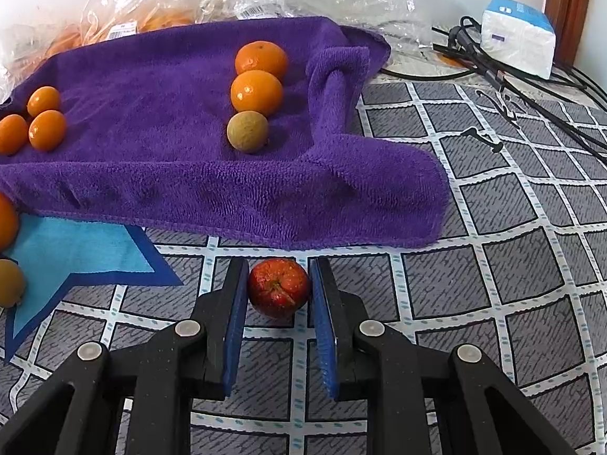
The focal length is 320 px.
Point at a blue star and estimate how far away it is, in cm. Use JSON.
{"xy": [58, 255], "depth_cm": 15.1}
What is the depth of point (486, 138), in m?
0.177
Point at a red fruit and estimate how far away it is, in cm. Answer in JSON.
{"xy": [277, 286], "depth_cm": 10.7}
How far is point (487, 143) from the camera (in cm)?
17.3
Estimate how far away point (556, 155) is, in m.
0.173
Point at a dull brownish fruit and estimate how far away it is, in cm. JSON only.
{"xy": [245, 128], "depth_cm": 17.9}
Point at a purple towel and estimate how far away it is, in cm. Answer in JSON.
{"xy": [146, 153], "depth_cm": 19.9}
